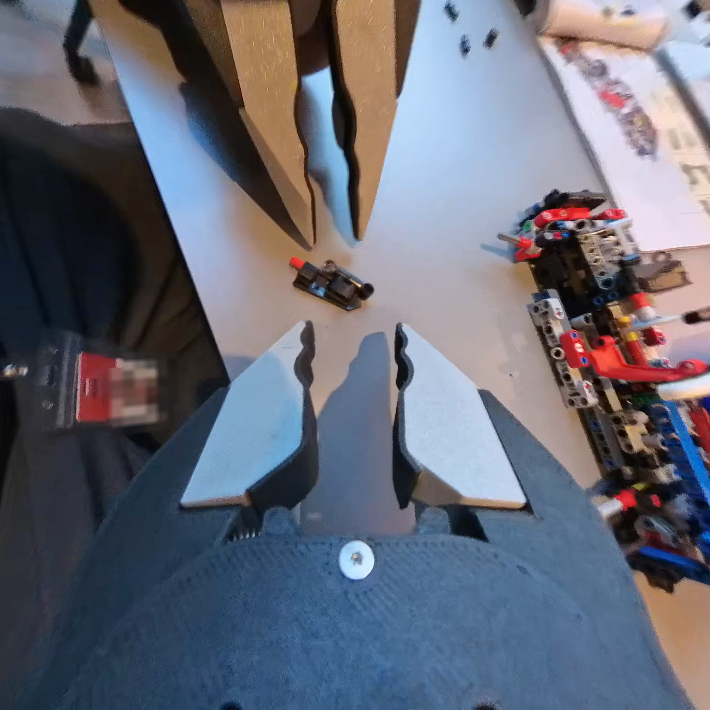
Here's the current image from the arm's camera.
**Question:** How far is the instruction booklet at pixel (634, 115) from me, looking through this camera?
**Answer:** 30.6cm or so.

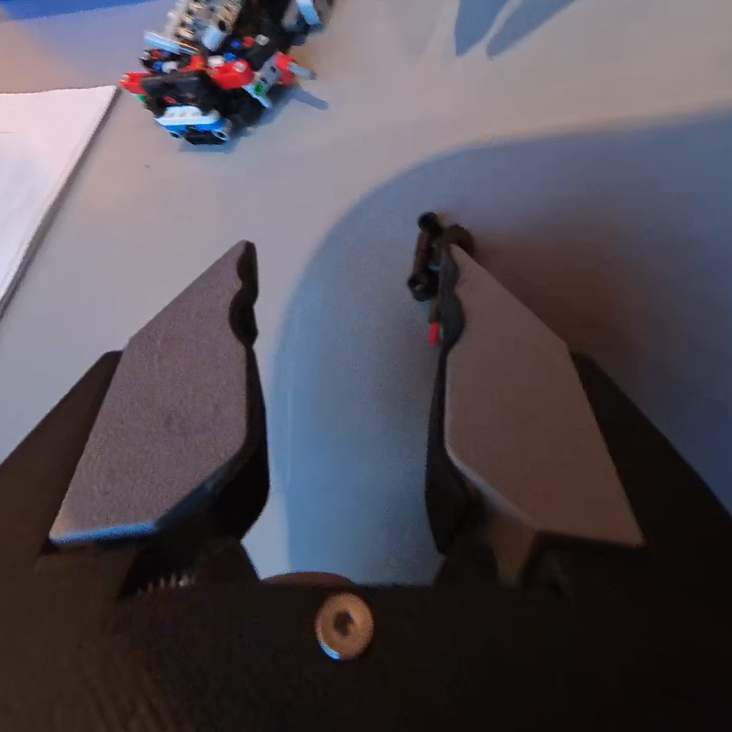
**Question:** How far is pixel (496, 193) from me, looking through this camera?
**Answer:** 16.8cm or so.

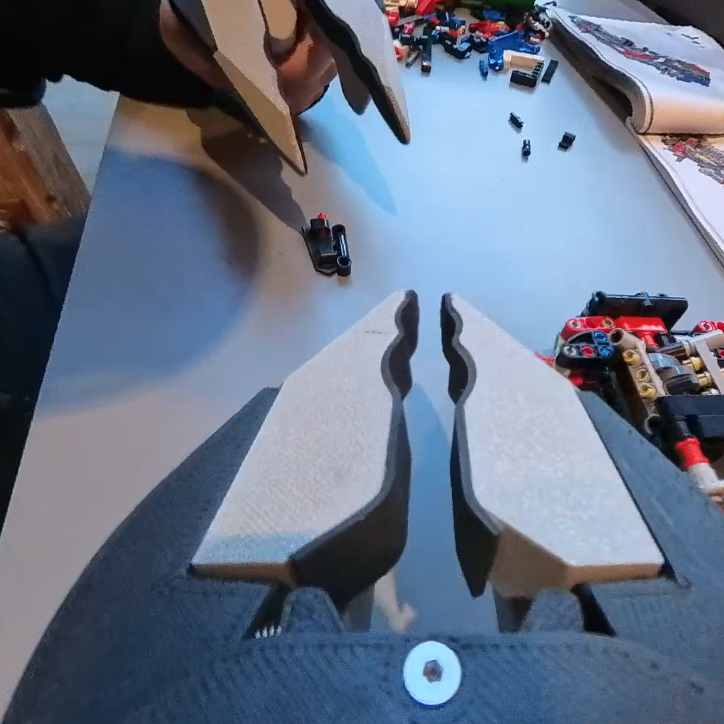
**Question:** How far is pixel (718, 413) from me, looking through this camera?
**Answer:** 14.0cm or so.

